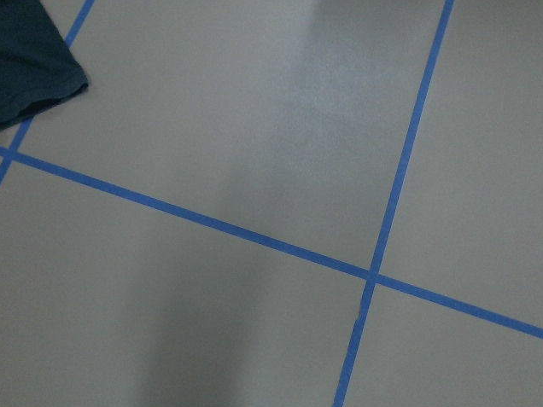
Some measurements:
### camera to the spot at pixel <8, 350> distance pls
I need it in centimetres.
37.6 cm, roughly.

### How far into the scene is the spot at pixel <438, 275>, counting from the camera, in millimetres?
I'd estimate 408 mm.

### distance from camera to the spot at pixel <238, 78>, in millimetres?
The camera is 445 mm from the spot at pixel <238, 78>.

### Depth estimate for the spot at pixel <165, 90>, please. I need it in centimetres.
43.9 cm or so.

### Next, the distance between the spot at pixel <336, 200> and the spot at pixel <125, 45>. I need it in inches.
About 11.6 in.

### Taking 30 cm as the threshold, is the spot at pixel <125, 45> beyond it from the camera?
yes

